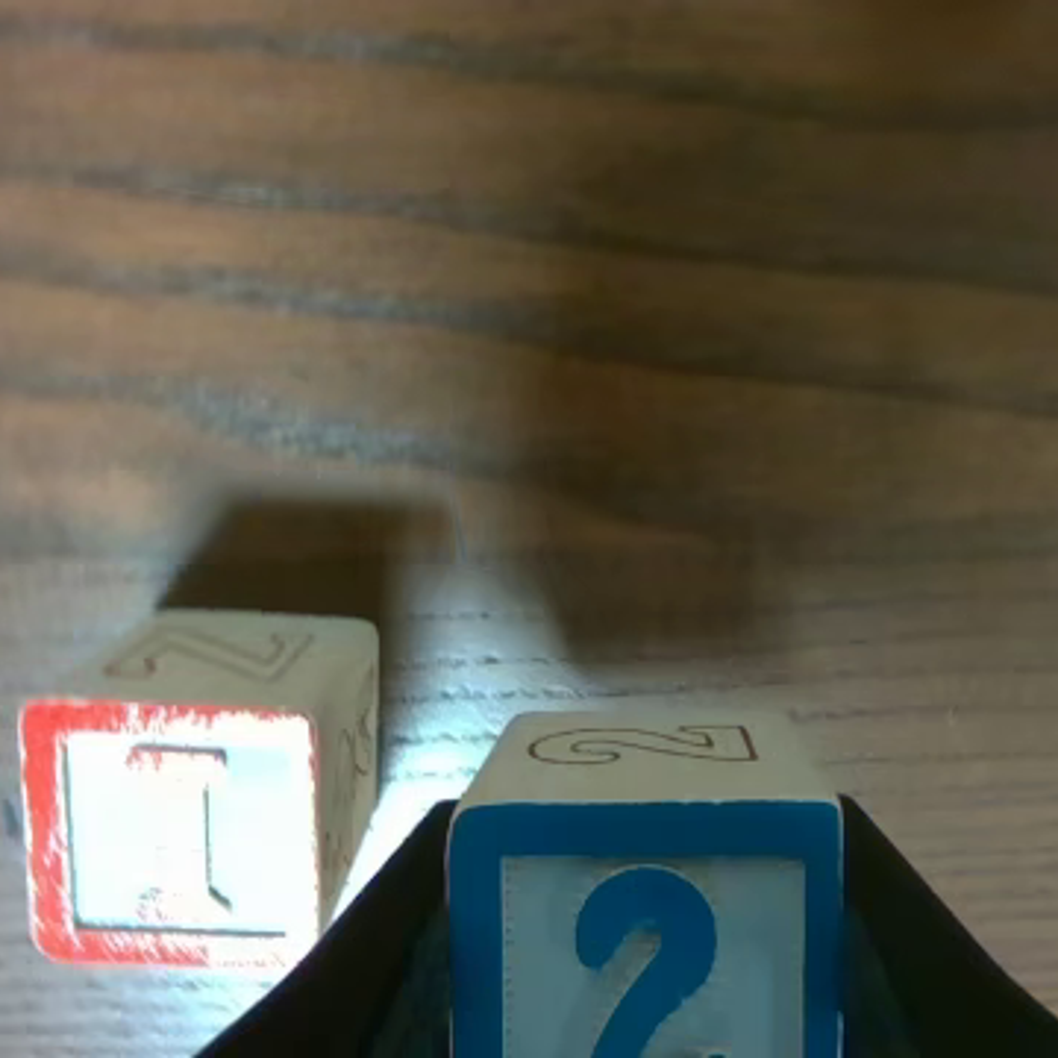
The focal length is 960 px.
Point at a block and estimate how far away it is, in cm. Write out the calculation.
Pixel: (648, 833)
Opposite edges: (448, 884), (841, 884)
Apparent size = 841 - 448 = 393 px
True size ≈ 3.1 cm
Distance = focal length · true size / apparent size = 960 · 3.1 / 393 = 7.6 cm
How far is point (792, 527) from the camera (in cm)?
12.5
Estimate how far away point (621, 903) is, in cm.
7.5
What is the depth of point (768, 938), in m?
0.075
